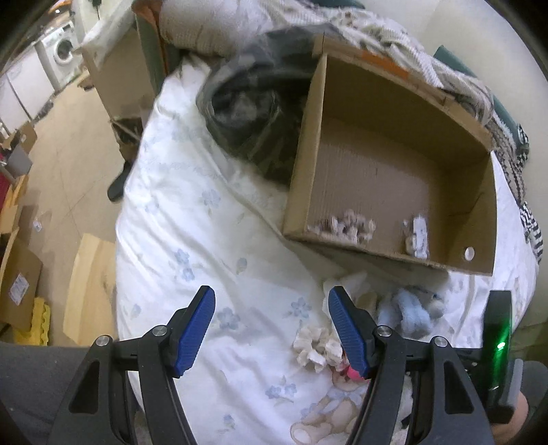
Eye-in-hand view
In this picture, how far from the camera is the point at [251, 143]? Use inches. Roughly 9 in from the viewpoint.
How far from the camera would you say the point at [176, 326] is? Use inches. About 3 in from the camera.
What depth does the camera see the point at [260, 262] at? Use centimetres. It's roughly 21 cm from the lens.
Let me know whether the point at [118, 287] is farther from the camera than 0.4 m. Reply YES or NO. NO
